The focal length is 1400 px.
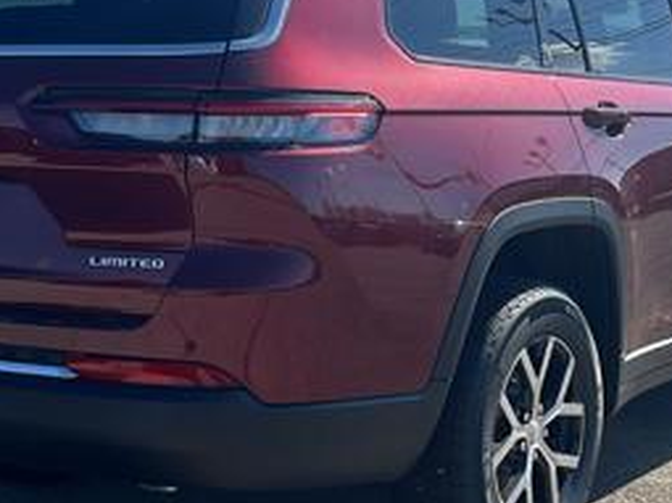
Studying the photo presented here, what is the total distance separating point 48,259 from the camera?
306cm

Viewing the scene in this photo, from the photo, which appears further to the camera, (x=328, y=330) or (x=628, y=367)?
(x=628, y=367)

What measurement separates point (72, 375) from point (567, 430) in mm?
1505

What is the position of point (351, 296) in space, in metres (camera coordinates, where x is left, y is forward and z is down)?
(-0.04, 3.07, 0.10)

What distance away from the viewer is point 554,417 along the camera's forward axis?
150 inches

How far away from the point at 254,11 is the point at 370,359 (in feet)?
2.65

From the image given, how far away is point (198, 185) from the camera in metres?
2.93

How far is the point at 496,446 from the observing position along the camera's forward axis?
360 cm

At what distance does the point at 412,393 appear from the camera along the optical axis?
324 cm

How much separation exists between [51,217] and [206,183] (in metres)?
0.38

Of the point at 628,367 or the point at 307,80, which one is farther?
the point at 628,367

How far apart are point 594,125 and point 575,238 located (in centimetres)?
32

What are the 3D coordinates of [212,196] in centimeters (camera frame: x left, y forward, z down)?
(26, 293, -11)

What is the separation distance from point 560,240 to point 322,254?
105cm

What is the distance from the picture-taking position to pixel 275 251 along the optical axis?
296 centimetres

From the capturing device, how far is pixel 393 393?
3.20 meters

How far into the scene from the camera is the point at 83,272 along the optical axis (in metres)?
3.02

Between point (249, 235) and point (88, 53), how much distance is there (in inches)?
21.1

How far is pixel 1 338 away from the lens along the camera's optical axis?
3130 millimetres

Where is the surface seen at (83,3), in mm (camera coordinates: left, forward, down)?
(569, 3208, -559)
